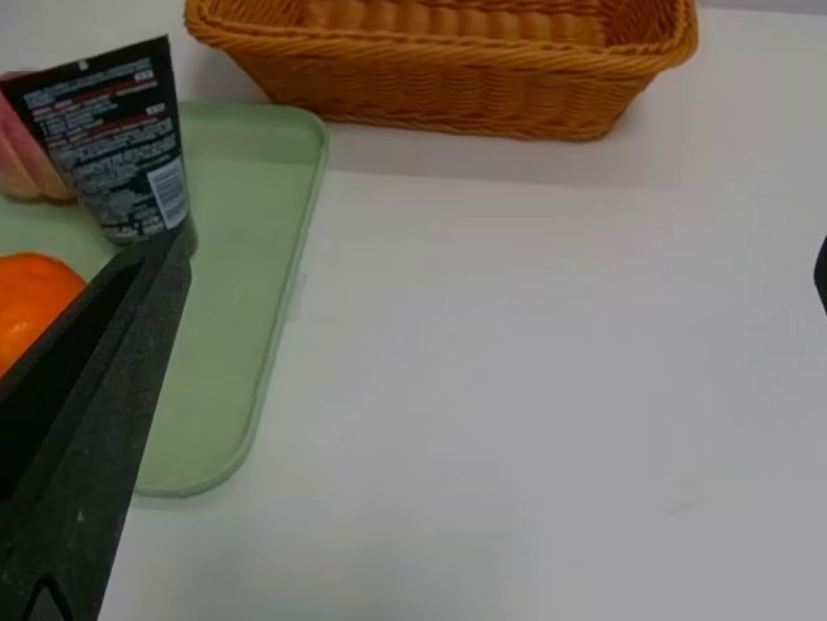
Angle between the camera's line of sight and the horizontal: 53 deg
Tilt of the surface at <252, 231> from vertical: 89 deg
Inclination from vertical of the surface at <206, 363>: 90 deg
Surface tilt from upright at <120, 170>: 16 deg
